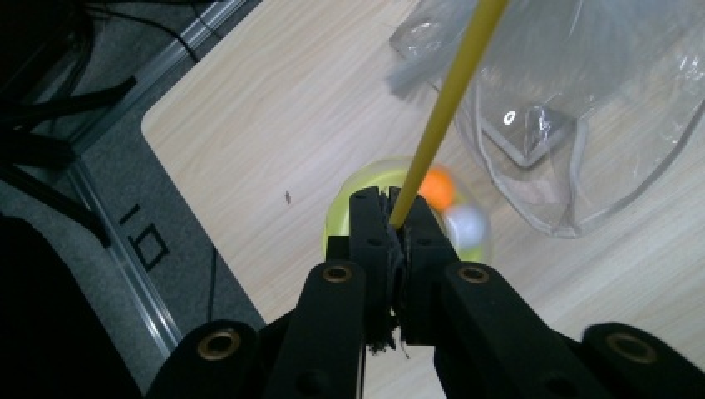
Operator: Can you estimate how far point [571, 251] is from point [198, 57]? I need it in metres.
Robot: roughly 1.251 metres
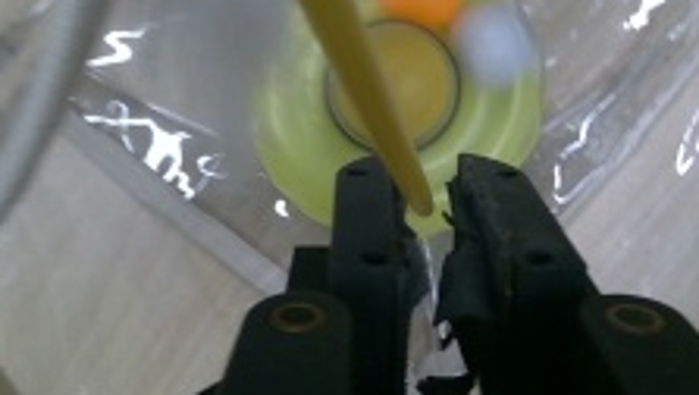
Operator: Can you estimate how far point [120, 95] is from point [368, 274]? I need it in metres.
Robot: roughly 0.192 metres
